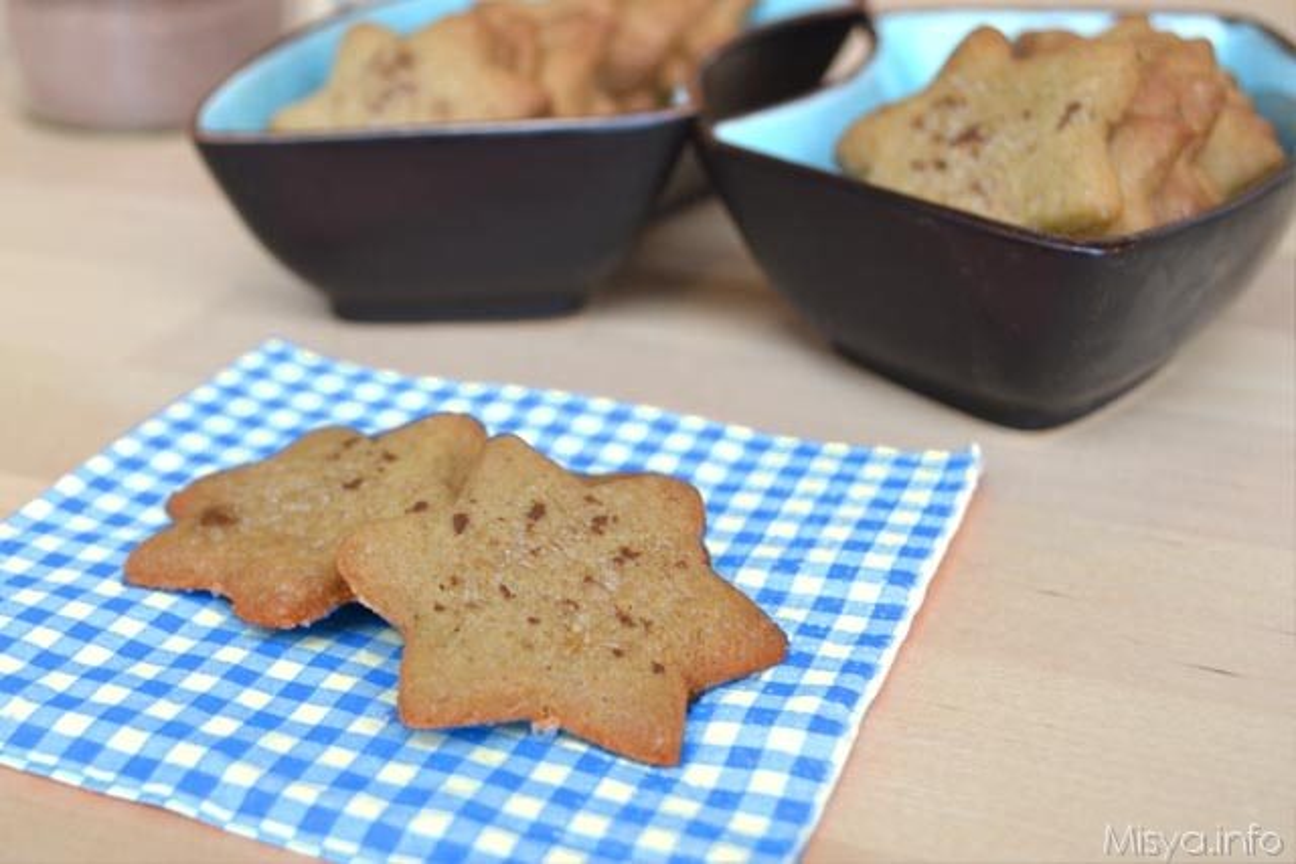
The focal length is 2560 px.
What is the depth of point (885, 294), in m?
0.482
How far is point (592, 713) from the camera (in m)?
0.390
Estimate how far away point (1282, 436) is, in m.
0.487
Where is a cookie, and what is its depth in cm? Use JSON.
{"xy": [557, 603], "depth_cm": 40.5}
